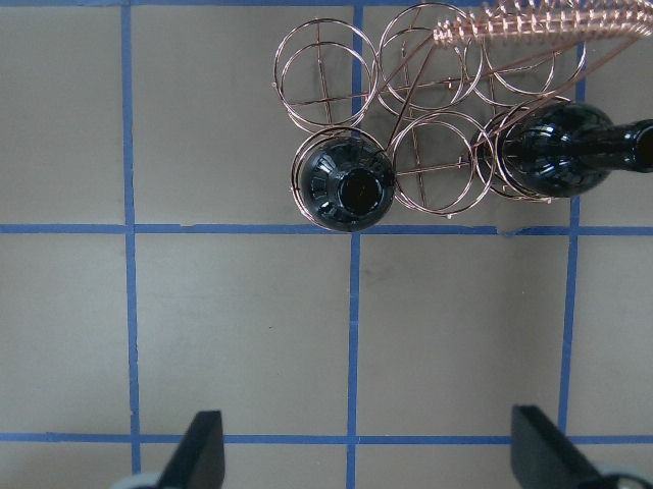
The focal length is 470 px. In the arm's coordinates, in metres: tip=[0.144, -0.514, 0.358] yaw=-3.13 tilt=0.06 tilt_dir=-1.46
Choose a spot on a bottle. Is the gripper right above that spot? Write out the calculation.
Bottle: pixel (348, 175)
Spot straight below the gripper: (343, 286)
Gap right in the picture ≈ -0.001 m
Gap up in the picture ≈ 0.092 m
Picture right, in the arm's axes = (cos(yaw), sin(yaw)) = (cos(-3.13), sin(-3.13)) = (-1.000, -0.012)
Picture up, in the arm's axes = (-sin(yaw), cos(yaw)) = (0.012, -1.000)
Move = gap right · picture right + gap up · picture up = -0.001 · (-1.000, -0.012) + 0.092 · (0.012, -1.000) = (0.002, -0.092) m
Target = tip + move = (0.144, -0.514) + (0.002, -0.092) = (0.146, -0.606) m
Length of the move = √(0.002² + (-0.092)²) = 0.092 m
Lined up (within 0.02 m)? 0.092 ≥ 0.02, so no
